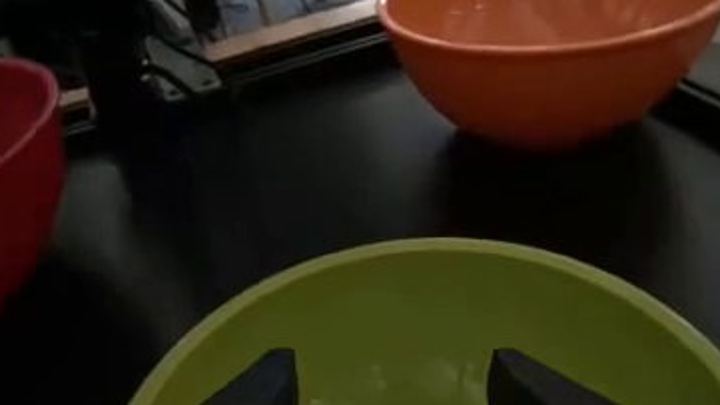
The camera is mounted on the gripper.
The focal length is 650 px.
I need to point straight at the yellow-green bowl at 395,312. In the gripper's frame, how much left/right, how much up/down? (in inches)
0.6 right / 2.0 down
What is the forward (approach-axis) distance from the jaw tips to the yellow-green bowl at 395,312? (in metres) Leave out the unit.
0.136
